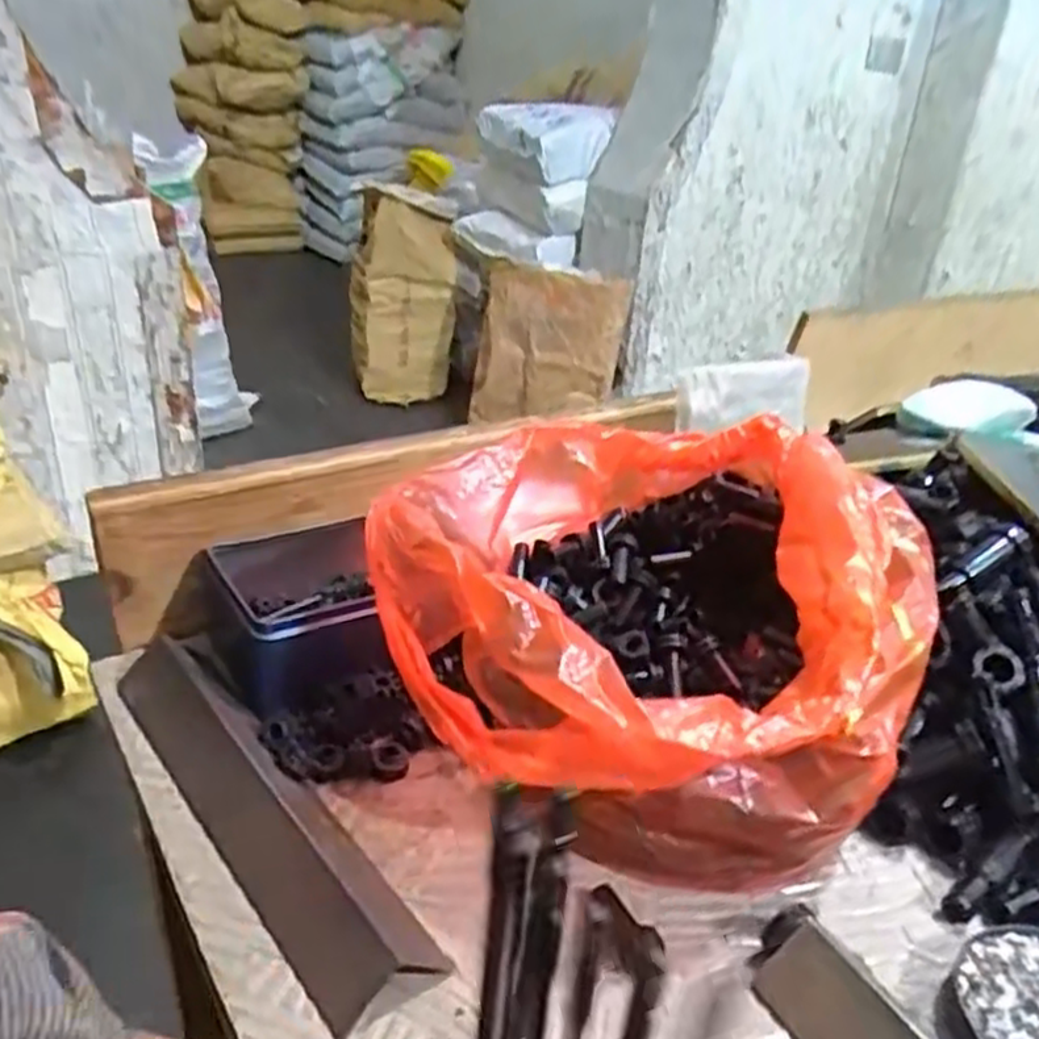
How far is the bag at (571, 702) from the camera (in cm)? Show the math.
Endpoints: (378, 616), (938, 616)
Physical size ≈ 29.8 cm
Size in the image = 938 - 378 = 560 px
Focal length ≈ 880 px
Distance from the camera = focal length × physical size / size in the image = 880 × 29.8 / 560 = 46.8 cm
